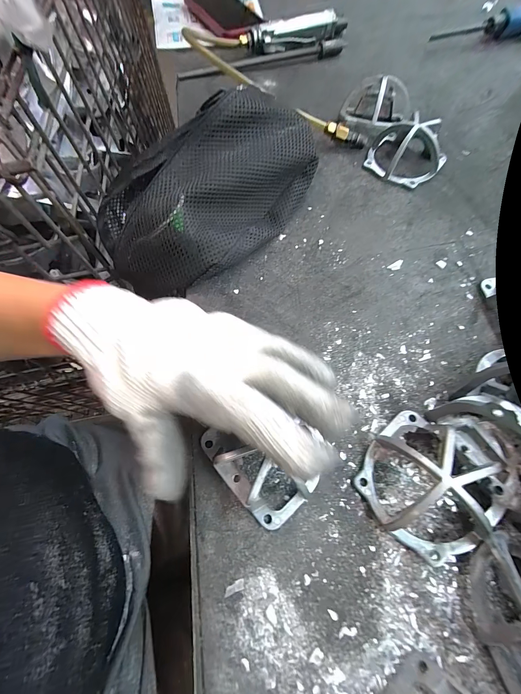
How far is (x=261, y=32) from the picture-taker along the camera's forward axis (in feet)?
1.45

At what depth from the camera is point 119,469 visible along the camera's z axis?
305 millimetres

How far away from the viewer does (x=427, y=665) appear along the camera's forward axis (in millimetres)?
166

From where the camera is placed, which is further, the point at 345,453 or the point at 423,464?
the point at 345,453

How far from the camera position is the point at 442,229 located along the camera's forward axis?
11.96 inches

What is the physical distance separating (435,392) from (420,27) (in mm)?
599

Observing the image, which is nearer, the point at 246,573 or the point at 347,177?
the point at 246,573

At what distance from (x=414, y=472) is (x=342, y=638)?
112mm

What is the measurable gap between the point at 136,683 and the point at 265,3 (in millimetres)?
980

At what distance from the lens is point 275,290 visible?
0.28 meters

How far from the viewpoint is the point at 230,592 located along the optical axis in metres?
0.19

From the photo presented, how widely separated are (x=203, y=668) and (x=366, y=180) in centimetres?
45.2

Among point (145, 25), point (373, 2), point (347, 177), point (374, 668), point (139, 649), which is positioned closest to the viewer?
point (374, 668)

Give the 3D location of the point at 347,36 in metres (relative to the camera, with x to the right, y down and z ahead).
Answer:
(0.138, -0.491, 0.457)

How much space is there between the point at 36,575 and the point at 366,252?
0.39 metres

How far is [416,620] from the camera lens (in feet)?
0.59

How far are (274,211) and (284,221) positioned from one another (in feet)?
0.05

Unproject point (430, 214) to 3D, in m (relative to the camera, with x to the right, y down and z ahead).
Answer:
(0.184, -0.144, 0.313)

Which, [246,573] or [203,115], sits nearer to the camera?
[246,573]

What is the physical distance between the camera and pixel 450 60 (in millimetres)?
425

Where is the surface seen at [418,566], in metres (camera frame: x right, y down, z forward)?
(0.105, 0.146, 0.191)

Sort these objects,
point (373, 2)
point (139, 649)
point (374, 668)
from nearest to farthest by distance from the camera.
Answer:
point (374, 668) < point (139, 649) < point (373, 2)

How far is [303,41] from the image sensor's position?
0.45 meters
